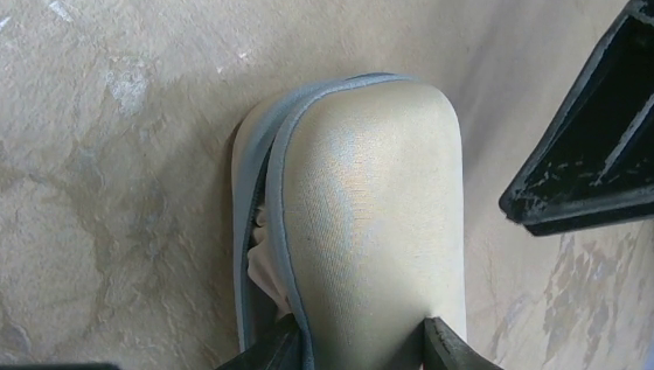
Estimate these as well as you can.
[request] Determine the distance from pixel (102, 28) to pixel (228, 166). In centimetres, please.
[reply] ~5.1 cm
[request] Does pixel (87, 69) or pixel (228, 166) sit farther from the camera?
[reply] pixel (228, 166)
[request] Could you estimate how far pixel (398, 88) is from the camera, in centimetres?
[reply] ~13.4 cm
